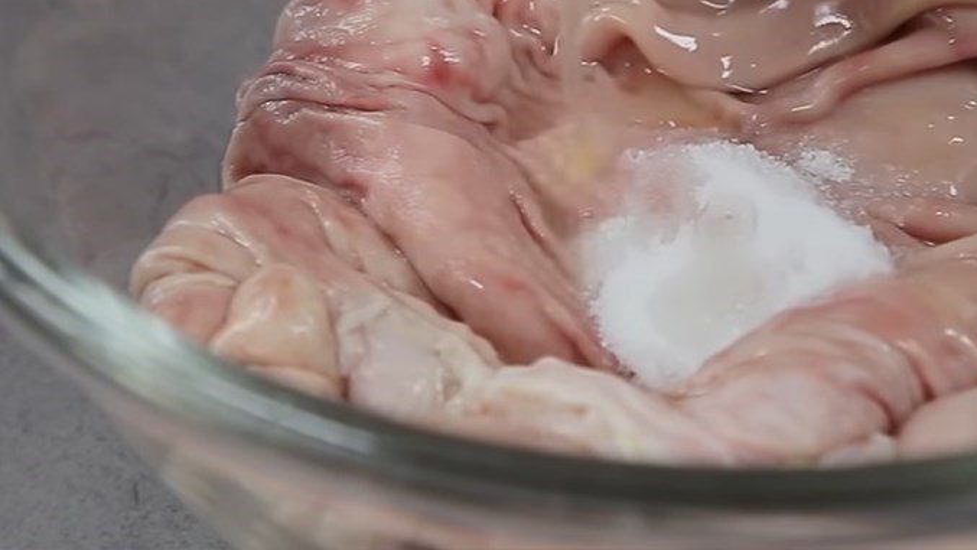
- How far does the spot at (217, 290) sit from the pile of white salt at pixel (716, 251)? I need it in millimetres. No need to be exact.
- 112 mm
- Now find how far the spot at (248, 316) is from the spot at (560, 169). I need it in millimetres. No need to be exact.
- 111 mm
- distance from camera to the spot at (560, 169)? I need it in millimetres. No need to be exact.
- 564 mm
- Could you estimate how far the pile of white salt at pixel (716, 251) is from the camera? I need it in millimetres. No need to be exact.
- 541 mm
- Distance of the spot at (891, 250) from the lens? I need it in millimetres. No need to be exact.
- 539 mm
